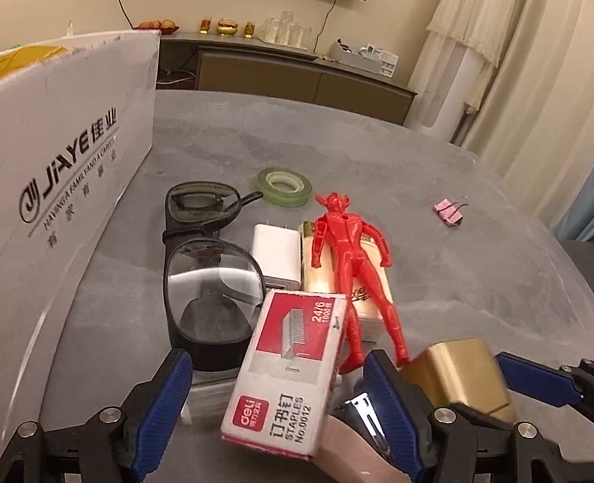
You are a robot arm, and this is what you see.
Question: Which is closer to where the photo was taken from, the pink stapler at column 358, row 454 or the green tape roll at column 283, row 186? Answer in a sentence.
Answer: For the pink stapler at column 358, row 454 versus the green tape roll at column 283, row 186, closer to the camera is the pink stapler.

Question: Which one is closer up, the grey mottled table at column 452, row 276 or the low cabinet at column 303, row 74? Answer in a sentence.
Answer: In the comparison between the grey mottled table at column 452, row 276 and the low cabinet at column 303, row 74, the closer to the camera is the grey mottled table.

Question: Based on this photo, what's the distance between the white charger at column 275, row 259 and the pink stapler at column 358, row 454? In meters, please. Answer in a sentence.
Answer: The distance of the white charger at column 275, row 259 from the pink stapler at column 358, row 454 is about 0.114 metres.

Question: Give me the depth of the white charger at column 275, row 259. In meters, please. Answer in a sentence.
Answer: The photo places the white charger at column 275, row 259 at a depth of 0.177 metres.

Question: Camera distance of the spot at pixel column 368, row 165? In meters, please. Answer in a sentence.
Answer: The spot at pixel column 368, row 165 is at a depth of 0.371 metres.

